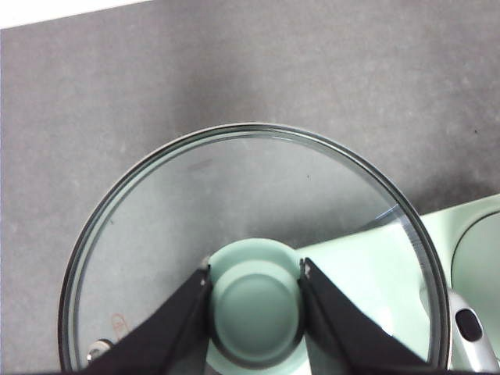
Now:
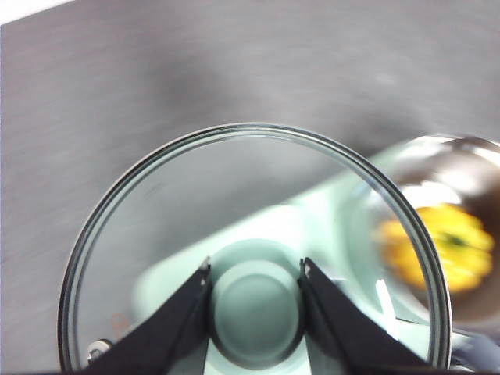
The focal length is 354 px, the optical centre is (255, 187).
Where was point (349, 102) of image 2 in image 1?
[463, 134]
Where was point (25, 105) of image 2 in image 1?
[154, 79]
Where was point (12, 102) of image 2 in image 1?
[142, 74]
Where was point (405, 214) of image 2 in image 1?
moved
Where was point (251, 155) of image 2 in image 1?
hidden
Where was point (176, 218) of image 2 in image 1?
[279, 213]
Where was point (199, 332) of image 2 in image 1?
on the gripper
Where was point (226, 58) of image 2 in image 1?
[346, 68]
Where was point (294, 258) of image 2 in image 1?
on the gripper
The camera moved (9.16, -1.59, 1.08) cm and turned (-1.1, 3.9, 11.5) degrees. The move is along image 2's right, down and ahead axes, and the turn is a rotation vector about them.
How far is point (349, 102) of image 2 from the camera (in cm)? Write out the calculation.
Same point in image 1: (463, 134)
Lens distortion: small
Corrected for the turn = (463, 134) rotated by (1.1, -3.9, -11.5) degrees = (418, 92)
Parallax in x = 418 - 349 = 69 px
Pixels from centre = 418 - 255 = 163 px
Depth = (focal length × move right - pixels from centre × move ahead) / parallax = (354 × 9.16 - 163 × 1.08) / 69 = (3242.64 - 176.04) / 69 = 3066.6 / 69 = 44.4 cm
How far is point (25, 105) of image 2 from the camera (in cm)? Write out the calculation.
Same point in image 1: (154, 79)
Lens distortion: small
Corrected for the turn = (154, 79) rotated by (1.1, -3.9, -11.5) degrees = (106, 94)
Parallax in x = 106 - 25 = 81 px
Pixels from centre = 106 - 255 = -149 px
Depth = (focal length × move right - pixels from centre × move ahead) / parallax = (354 × 9.16 - (-149) × 1.08) / 81 = (3242.64 - (-160.92)) / 81 = 3403.56 / 81 = 42.0 cm
